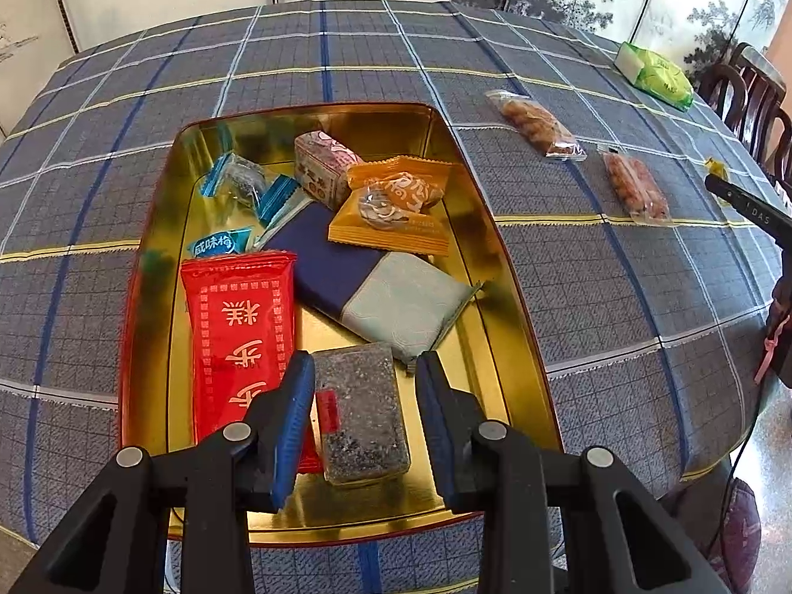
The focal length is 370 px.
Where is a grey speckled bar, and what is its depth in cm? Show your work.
Pixel: (362, 411)
Endpoints: (317, 420), (401, 408)
Size in pixels = √((401 - 317)² + (420 - 408)²) = 85 px
Real size ≈ 3.5 cm
Depth = focal length · real size / size in pixels = 370 · 3.5 / 85 = 15.2 cm
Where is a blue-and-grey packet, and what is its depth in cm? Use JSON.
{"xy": [369, 286], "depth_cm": 19.0}
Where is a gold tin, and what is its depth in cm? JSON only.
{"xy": [495, 375], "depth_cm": 18.2}
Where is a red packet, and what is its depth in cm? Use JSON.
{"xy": [241, 333], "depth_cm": 16.3}
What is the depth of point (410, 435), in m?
0.166
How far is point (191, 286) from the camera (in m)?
0.166
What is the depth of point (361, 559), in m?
0.131
